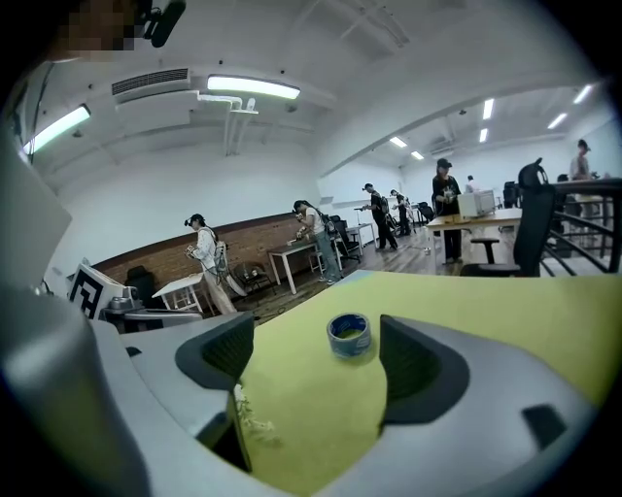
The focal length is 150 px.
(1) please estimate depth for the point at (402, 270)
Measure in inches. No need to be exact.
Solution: Roughly 85in.
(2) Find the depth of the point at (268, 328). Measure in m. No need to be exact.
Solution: It's 0.40m away.
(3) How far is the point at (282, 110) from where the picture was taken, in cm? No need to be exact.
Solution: Around 208cm.
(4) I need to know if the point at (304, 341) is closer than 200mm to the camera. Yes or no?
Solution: No
